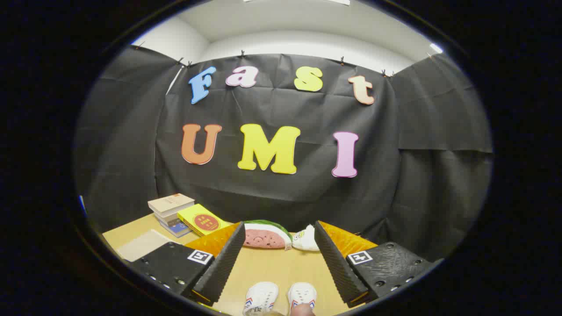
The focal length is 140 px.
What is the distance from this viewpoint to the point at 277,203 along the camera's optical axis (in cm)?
80.6

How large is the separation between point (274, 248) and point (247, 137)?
0.717 m

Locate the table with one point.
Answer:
[271, 267]

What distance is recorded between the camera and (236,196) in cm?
81.5

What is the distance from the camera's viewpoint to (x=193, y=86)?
831 mm

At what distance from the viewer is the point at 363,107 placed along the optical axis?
0.816 metres

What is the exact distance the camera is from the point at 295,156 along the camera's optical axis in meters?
0.821

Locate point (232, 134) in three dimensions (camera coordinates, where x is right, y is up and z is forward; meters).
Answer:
(-0.334, 0.196, 0.843)

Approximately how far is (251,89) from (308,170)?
0.721 m

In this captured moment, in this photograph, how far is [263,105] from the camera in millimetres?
836

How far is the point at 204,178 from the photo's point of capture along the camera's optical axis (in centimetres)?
82.6

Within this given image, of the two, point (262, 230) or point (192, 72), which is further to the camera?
point (192, 72)

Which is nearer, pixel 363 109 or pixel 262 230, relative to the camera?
pixel 262 230

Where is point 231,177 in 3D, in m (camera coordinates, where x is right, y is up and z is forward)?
(-0.330, -0.121, 0.828)

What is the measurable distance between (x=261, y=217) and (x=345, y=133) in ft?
2.590

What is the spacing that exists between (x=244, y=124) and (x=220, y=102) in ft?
0.961

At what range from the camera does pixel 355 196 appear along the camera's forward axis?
78.4cm
